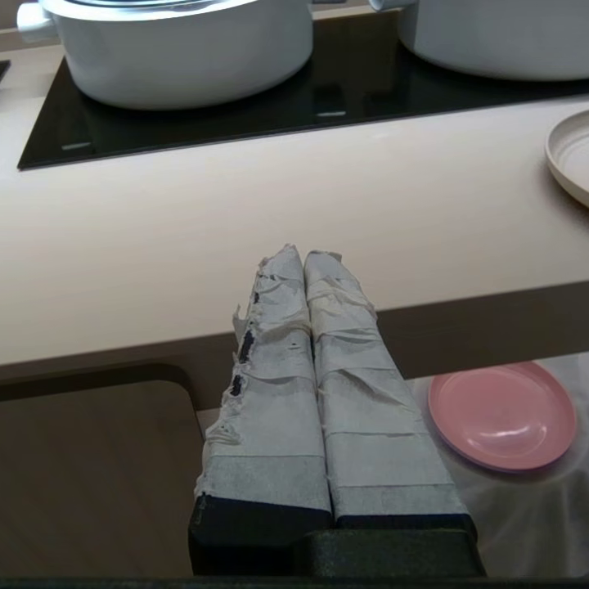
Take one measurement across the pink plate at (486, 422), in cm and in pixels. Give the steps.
True size ≈ 19.0 cm
Opposite edges: (438, 430), (573, 408)
Apparent size = √((573 - 438)² + (430 - 408)²) = 137 px
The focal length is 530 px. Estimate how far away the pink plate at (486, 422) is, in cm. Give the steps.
Distance from the camera = focal length × true size / apparent size = 530 × 19.0 / 137 = 73.5 cm
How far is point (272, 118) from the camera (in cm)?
57.8
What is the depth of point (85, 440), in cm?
41.5
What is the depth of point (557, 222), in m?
0.413
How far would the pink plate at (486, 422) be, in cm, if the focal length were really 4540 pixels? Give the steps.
Distance from the camera = focal length × true size / apparent size = 4540 × 19.0 / 137 = 629.6 cm
